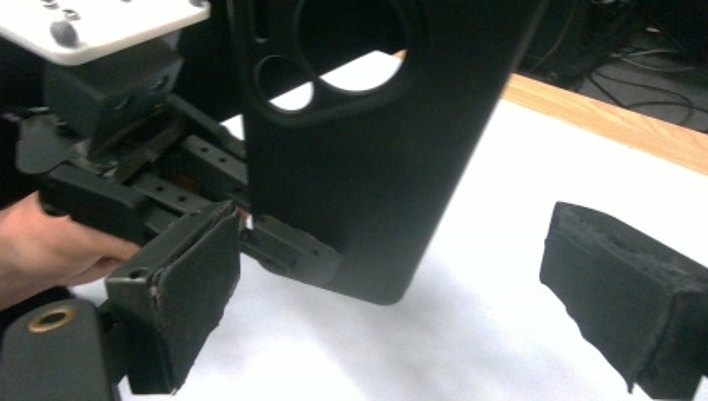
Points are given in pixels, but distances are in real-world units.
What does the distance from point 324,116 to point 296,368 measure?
0.649 feet

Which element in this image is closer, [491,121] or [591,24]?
[491,121]

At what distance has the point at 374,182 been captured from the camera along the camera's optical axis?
0.136m

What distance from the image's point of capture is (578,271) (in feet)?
0.260

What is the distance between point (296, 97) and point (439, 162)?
445 millimetres

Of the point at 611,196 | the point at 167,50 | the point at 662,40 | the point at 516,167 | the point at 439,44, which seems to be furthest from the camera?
the point at 662,40

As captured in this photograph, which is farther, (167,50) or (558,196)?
(558,196)

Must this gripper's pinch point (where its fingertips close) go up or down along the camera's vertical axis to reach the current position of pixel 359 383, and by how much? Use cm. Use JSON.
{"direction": "down", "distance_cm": 11.6}

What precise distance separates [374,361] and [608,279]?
204 mm

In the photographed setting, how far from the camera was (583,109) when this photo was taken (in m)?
0.443

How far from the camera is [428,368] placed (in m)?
0.241

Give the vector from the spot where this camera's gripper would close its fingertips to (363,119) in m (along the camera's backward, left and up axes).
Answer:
(-0.010, 0.005, 0.034)

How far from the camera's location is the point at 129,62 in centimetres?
14.0

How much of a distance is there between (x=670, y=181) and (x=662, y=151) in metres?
0.075

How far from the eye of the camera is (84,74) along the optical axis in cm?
12.8

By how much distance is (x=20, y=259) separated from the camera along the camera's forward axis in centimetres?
16.9

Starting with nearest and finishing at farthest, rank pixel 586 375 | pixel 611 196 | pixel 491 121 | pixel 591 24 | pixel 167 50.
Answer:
pixel 167 50
pixel 586 375
pixel 611 196
pixel 491 121
pixel 591 24

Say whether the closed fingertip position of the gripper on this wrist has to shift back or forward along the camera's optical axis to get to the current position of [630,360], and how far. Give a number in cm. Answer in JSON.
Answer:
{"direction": "back", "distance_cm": 4.4}

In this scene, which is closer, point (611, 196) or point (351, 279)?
point (351, 279)

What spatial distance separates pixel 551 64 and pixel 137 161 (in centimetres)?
169.5

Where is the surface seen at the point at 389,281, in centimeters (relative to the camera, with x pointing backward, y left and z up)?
(-16.8, -1.7, -3.8)

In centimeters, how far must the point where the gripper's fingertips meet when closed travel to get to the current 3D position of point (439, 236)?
21.7

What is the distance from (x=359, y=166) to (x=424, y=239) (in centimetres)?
4.1

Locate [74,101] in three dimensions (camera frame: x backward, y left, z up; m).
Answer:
(-0.131, 0.101, 0.036)

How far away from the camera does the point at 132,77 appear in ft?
0.456

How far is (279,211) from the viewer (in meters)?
0.158

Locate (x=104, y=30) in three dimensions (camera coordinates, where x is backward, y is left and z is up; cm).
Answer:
(-11.9, 8.2, 5.6)
